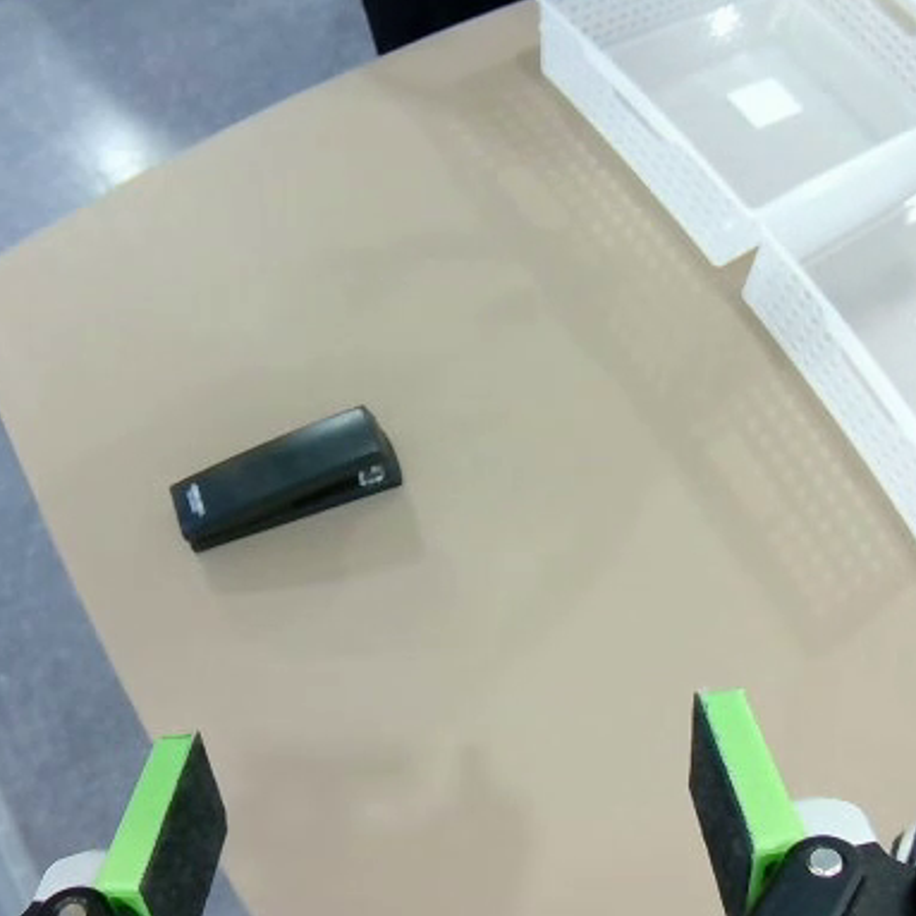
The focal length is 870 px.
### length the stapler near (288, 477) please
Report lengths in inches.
4.5in.

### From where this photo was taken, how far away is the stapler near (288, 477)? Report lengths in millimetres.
430mm.

